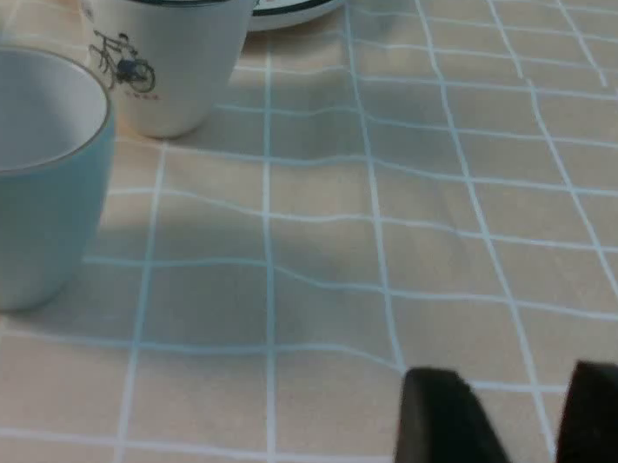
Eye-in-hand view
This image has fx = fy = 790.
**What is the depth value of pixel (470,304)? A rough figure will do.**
31 centimeters

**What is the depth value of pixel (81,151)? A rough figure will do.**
23 centimeters

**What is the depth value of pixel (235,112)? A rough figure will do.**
39 centimeters

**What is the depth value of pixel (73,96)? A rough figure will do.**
27 centimeters

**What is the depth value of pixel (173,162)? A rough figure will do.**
35 centimeters

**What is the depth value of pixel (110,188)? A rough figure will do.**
33 centimeters

